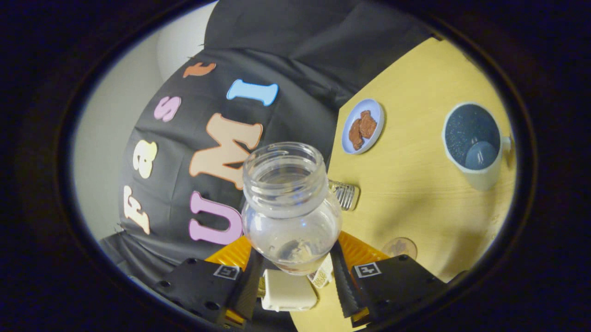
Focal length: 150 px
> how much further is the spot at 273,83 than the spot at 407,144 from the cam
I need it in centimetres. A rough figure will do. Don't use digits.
forty-seven centimetres
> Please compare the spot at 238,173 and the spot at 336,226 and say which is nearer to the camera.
the spot at 336,226
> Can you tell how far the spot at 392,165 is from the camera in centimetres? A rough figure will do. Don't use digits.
twenty-eight centimetres
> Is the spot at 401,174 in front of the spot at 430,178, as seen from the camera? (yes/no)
no
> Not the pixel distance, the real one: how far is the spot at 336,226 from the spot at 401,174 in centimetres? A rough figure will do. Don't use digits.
twenty-three centimetres
